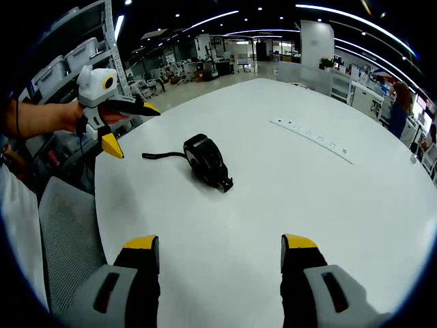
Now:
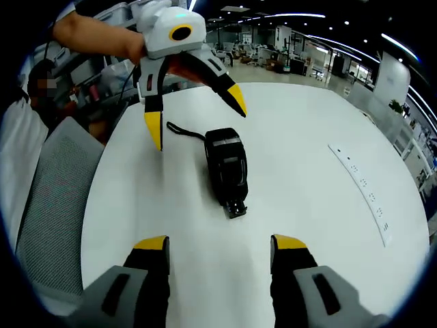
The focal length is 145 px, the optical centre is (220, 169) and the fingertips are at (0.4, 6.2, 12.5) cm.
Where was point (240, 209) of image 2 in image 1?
[228, 182]
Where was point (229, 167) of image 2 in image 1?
[210, 156]
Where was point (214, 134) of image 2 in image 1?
[191, 140]
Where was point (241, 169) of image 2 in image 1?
[217, 154]
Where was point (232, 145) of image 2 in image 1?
[206, 142]
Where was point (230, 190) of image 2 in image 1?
[216, 173]
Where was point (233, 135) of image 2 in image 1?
[203, 137]
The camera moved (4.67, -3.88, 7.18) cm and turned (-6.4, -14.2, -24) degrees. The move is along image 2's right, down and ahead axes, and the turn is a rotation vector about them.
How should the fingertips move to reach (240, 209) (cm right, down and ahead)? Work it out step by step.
Match in image 1: (228, 182)
Lens distortion: small
Without the rotation = (228, 182) rotated by (6.4, 14.2, 24) degrees = (261, 176)
Disparity in y = 176 − 209 = -33 px
Pixels from centre = 176 − 169 = 7 px
Depth = (focal length × move down − pixels from centre × move ahead) / disparity = (145 × (-3.88) − 7 × 7.18) / (-33) = (-562.6 − 50.26) / (-33) = -612.86 / (-33) = 18.6 cm
Right of the camera ≈ 2.5 cm
Down from the camera ≈ 5.3 cm
From the fingertips = (right, down, depth) − fingertips = (2.5, 5.3, 18.6) − (0.4, 6.2, 12.5) = (2.1, -0.9, 6.1) cm
Would closing now pinch that exact spot? no
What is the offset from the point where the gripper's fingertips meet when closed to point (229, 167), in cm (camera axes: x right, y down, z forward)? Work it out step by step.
Match in image 1: (210, 156)
Lens distortion: small
Without the rotation = (210, 156) rotated by (6.4, 14.2, 24) degrees = (255, 144)
Disparity in x = 255 − 229 = 26 px
Pixels from centre = 255 − 220 = 35 px
Depth = (focal length × move right − pixels from centre × move ahead) / disparity = (145 × 4.67 − 35 × 7.18) / 26 = (677.15 − 251.3) / 26 = 425.85 / 26 = 16.4 cm
Right of the camera = (x − centre x) × depth / focal length = (229 − 220) × 16.4 / 145 = 1.0 cm
Down from the camera = (y − centre y) × depth / focal length = (167 − 169) × 16.4 / 145 = -0.2 cm
From the fingertips = (right, down, depth) − fingertips = (1.0, -0.2, 16.4) − (0.4, 6.2, 12.5) = (0.6, -6.4, 3.9) cm
Would closing now pinch that exact spot? no
